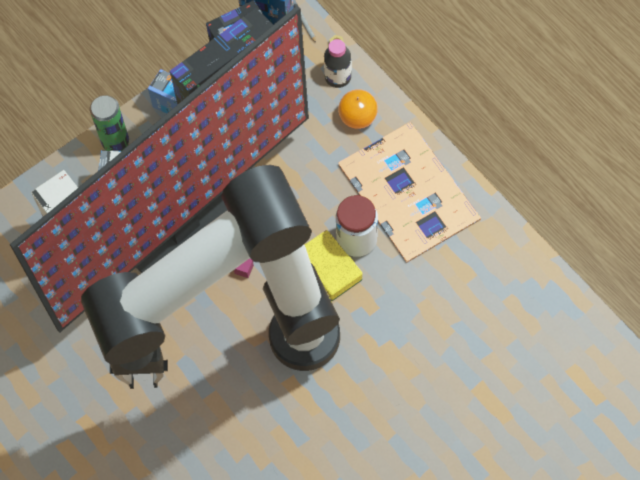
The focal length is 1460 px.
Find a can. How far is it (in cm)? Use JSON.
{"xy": [109, 123], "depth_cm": 262.5}
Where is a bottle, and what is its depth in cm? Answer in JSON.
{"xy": [337, 64], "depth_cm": 270.2}
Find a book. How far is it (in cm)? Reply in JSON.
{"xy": [409, 191], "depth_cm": 267.2}
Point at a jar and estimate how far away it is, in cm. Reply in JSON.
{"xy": [356, 225], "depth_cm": 253.0}
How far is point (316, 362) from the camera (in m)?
2.520
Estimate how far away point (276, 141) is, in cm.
262.2
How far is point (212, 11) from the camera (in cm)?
365.5
